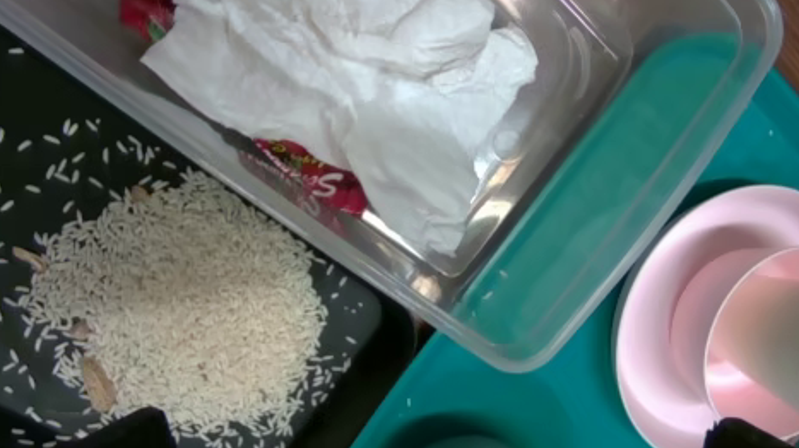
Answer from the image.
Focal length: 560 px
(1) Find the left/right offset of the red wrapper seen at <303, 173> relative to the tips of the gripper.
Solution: left by 2.5 inches
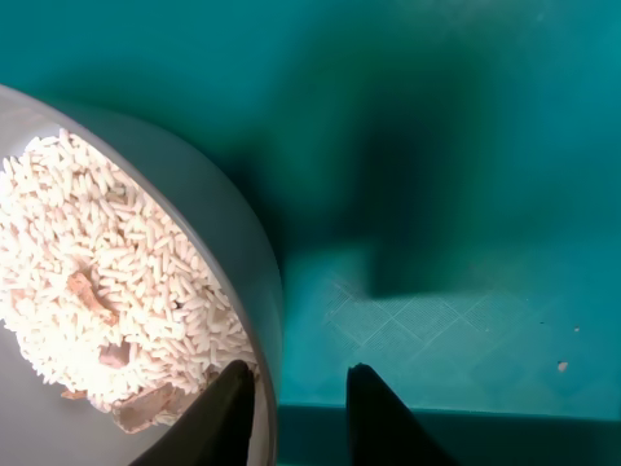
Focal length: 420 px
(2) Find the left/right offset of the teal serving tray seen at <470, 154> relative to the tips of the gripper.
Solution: right by 1.6 inches
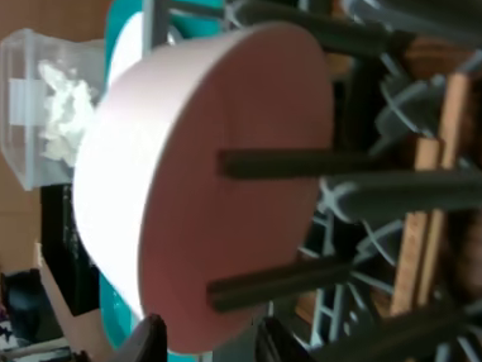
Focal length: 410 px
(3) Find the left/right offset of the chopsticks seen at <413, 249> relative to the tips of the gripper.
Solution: right by 3.0 inches
